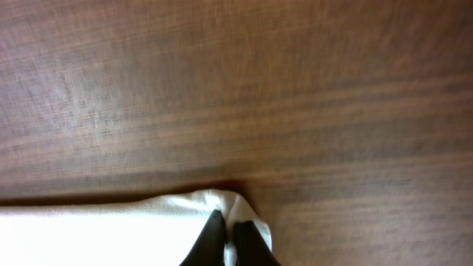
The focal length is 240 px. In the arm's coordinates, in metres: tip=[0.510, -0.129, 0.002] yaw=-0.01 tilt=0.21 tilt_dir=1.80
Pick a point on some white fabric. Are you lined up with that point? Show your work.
White fabric: pixel (140, 233)
Going straight down, the gripper lands at: (235, 207)
Error right in the image ≈ -0.044 m
Error up in the image ≈ -0.015 m
Image right, in the arm's axes = (cos(yaw), sin(yaw)) = (cos(-0.01), sin(-0.01)) = (1.000, -0.010)
Image up, in the arm's axes = (-sin(yaw), cos(yaw)) = (0.010, 1.000)
Move = error right · image right + error up · image up = -0.044 · (1.000, -0.010) + (-0.015) · (0.010, 1.000) = (-0.044, -0.015) m
New position = tip + move = (0.510, -0.129) + (-0.044, -0.015) = (0.466, -0.144) m
Length of the move = √((-0.044)² + (-0.015)²) = 0.046 m
Lined up (within 0.02 m)? 0.046 ≥ 0.02, so no
